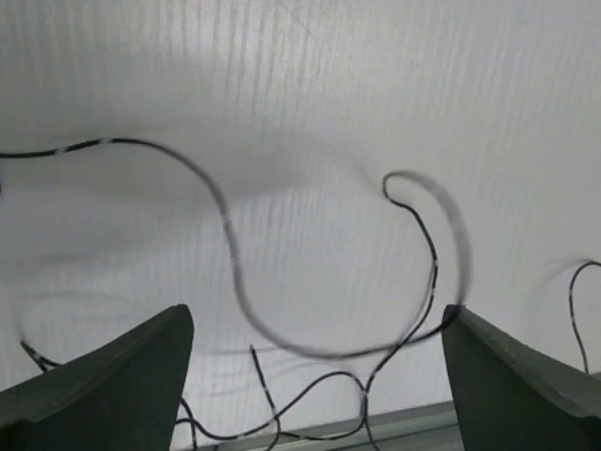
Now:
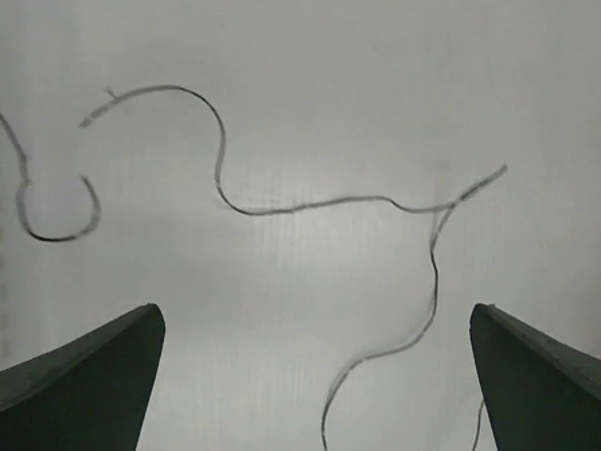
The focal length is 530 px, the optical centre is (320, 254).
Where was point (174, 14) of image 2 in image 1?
out of view
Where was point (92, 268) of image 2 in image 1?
out of view
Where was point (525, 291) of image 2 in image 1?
out of view
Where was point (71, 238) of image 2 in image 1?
out of view
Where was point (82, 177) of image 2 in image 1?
out of view
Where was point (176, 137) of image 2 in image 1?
out of view
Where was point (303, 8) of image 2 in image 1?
out of view
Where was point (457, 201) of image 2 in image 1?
out of view
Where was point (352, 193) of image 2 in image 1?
out of view
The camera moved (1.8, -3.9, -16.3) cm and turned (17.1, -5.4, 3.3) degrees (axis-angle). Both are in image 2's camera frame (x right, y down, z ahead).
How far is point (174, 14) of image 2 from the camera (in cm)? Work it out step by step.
In image 1: out of view, so can't triangulate
Estimated depth ≈ 30.1 cm
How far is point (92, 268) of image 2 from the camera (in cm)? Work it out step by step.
In image 1: out of view, so can't triangulate
Estimated depth ≈ 30.3 cm
